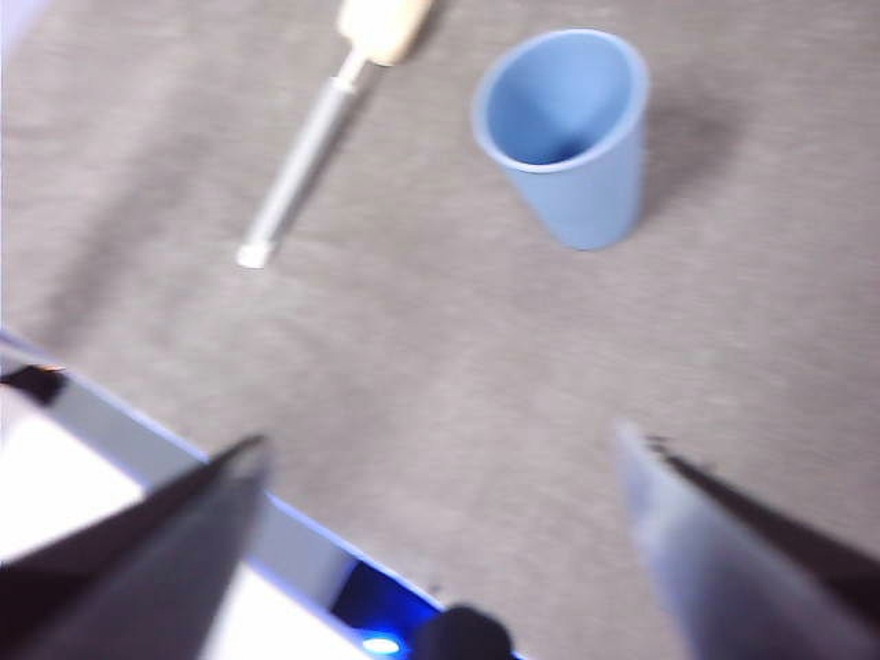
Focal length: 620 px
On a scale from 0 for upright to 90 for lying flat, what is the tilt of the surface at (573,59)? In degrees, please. 5
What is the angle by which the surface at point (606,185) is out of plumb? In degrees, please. 7
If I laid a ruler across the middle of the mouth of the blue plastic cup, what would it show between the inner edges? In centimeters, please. 7.8
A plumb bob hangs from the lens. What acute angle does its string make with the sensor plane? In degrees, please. 60
